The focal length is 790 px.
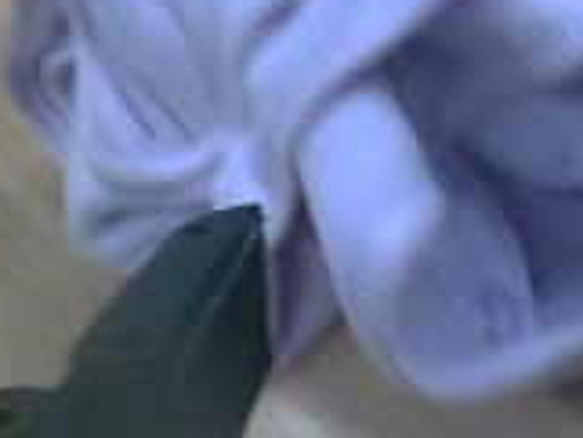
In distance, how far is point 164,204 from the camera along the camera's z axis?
189mm

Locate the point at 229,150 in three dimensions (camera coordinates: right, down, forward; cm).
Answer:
(-1.2, -1.5, 17.4)

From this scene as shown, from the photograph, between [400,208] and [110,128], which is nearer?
[400,208]

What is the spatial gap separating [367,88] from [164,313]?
0.08m

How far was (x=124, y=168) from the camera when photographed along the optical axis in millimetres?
189

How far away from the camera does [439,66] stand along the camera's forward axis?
0.498 ft

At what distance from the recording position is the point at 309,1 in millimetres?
150

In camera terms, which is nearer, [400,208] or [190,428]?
[190,428]

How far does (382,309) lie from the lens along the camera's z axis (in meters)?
0.14

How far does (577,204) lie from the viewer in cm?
16.3

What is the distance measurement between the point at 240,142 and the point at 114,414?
0.10 m

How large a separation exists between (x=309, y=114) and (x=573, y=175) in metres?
0.06

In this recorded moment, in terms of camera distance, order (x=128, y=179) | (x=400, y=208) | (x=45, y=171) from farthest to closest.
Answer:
1. (x=45, y=171)
2. (x=128, y=179)
3. (x=400, y=208)

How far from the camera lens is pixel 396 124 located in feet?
0.47

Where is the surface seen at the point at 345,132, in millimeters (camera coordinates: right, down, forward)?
(10, -16, 142)

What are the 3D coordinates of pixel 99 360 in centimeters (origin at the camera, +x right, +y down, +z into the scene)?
(-1.6, 1.2, 7.2)

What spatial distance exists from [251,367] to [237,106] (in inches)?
3.25

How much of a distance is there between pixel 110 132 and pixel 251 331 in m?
0.11

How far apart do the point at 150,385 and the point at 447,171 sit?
3.99 inches

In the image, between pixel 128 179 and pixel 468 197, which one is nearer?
pixel 468 197

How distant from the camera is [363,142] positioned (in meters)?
0.14

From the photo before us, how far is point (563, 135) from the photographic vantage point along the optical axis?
15.2cm

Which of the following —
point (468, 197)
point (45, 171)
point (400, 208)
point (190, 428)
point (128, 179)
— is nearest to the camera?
point (190, 428)
